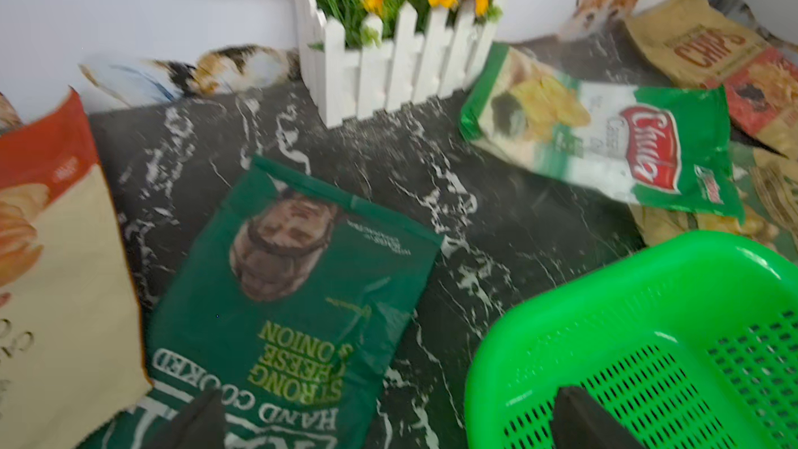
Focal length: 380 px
If this photo were printed and then turned round through a full circle, which side would the red-lettered kraft CHIPS bag seen at (5, 350) be on, left or right?
Answer:
left
To slide the basket seen at (711, 345) to the horizontal centre of the photo, which way should it move, left or right?
Answer:
left
